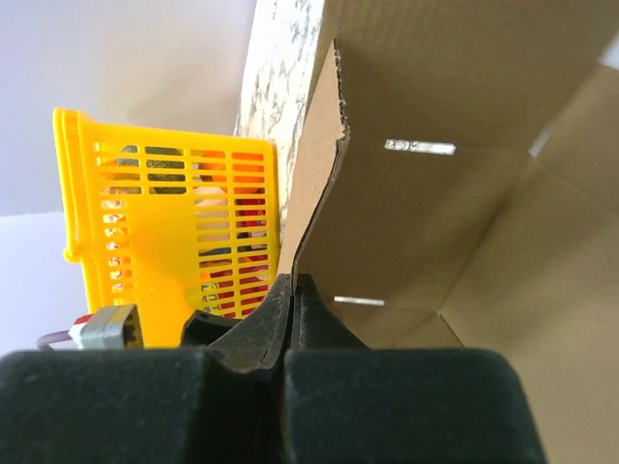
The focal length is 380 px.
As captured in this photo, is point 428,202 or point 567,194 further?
point 428,202

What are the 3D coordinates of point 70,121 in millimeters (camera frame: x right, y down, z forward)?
(-245, -114, 381)

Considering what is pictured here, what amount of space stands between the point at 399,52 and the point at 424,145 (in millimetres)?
48

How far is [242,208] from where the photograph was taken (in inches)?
19.09

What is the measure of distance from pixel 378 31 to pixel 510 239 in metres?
0.123

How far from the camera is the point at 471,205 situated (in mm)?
199

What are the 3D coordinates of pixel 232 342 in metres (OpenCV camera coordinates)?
(-0.018, 0.024, 0.084)

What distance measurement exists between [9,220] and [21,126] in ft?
0.923

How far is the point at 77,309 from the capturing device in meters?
0.857

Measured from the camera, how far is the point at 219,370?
1.58 inches

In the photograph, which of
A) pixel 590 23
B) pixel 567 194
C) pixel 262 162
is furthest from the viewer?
pixel 262 162

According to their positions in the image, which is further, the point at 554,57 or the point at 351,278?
the point at 351,278

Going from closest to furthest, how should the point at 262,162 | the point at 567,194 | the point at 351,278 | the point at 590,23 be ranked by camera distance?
the point at 590,23 → the point at 567,194 → the point at 351,278 → the point at 262,162

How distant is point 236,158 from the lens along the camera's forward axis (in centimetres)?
47.5

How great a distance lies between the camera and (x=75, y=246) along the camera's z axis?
0.392 meters

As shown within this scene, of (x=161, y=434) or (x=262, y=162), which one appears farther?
(x=262, y=162)

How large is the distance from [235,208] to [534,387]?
38.2 centimetres

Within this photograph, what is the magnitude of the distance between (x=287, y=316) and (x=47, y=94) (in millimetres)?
657

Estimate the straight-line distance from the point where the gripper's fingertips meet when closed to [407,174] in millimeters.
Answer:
77

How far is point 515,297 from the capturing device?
0.604ft

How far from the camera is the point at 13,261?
786mm

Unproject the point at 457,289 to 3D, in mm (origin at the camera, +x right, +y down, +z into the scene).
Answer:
(88, 33, 228)

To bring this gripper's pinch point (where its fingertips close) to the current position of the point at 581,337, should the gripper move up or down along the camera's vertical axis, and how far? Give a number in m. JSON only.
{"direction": "down", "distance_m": 0.022}

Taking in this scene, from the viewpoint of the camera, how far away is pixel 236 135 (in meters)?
0.740

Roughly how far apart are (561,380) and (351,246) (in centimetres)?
11.2

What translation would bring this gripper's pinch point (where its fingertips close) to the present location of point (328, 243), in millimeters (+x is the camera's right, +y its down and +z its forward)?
(15, -15, 49)

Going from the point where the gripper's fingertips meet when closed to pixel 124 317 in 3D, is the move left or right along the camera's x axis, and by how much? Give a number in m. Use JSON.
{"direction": "left", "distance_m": 0.107}
